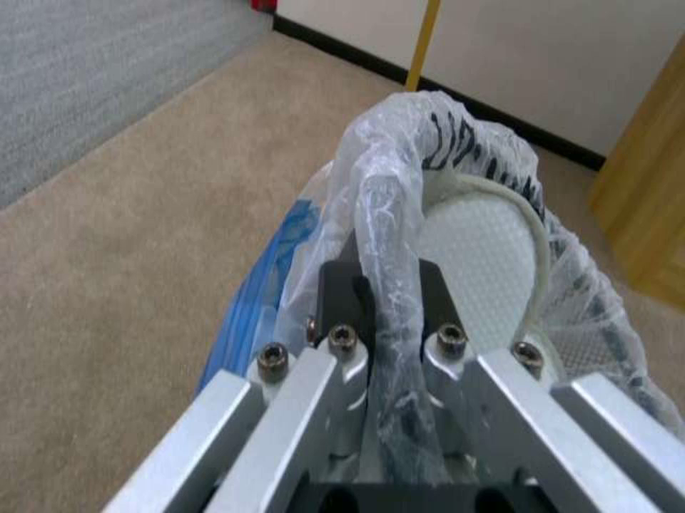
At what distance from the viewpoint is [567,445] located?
0.200 ft

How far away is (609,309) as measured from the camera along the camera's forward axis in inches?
8.08

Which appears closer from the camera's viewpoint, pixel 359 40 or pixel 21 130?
pixel 21 130

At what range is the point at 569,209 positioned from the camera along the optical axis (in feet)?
3.368

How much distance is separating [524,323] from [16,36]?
1189mm

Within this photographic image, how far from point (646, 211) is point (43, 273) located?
127.1 cm

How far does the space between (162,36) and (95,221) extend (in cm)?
71.5

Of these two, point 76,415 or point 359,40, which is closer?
point 76,415

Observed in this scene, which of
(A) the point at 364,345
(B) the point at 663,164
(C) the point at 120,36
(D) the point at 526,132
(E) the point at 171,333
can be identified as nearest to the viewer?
(A) the point at 364,345

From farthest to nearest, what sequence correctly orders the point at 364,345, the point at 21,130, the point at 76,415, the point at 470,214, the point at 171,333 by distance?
the point at 21,130, the point at 171,333, the point at 76,415, the point at 470,214, the point at 364,345

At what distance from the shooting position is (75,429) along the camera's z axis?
368 millimetres

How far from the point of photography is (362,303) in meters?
0.100

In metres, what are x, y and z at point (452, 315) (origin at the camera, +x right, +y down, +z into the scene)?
(0.033, 0.013, 0.100)

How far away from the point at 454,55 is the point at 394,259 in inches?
52.95

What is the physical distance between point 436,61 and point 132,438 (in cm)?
128.3

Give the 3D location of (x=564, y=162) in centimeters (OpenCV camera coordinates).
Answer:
(82.9, -25.8, 125.8)

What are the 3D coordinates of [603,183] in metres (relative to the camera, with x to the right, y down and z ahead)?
(0.831, -0.171, 1.069)

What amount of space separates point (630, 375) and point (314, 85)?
1.056 m

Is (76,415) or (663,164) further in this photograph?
(663,164)

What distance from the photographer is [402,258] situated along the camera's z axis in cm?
10.3

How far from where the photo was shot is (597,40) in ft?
3.766

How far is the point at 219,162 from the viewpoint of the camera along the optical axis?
726mm

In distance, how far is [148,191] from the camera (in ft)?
2.030
